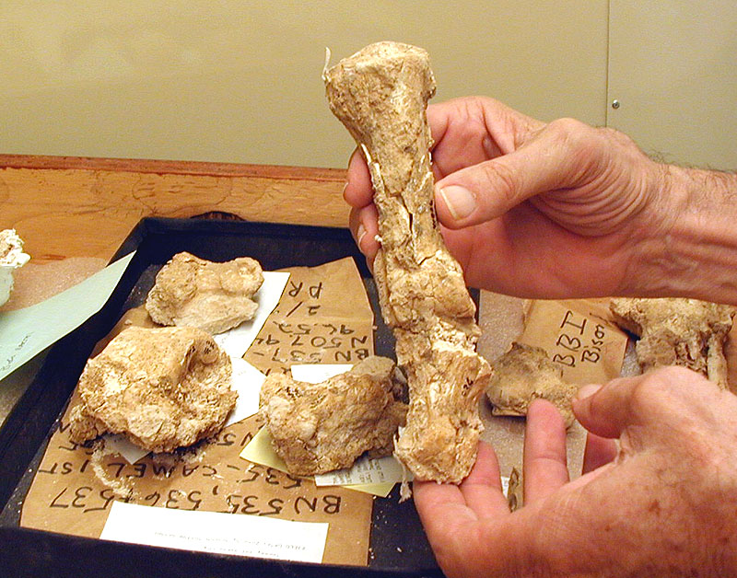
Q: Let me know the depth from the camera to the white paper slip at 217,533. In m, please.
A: Approx. 0.521 m
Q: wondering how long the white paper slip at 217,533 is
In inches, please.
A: Approx. 3.9 in
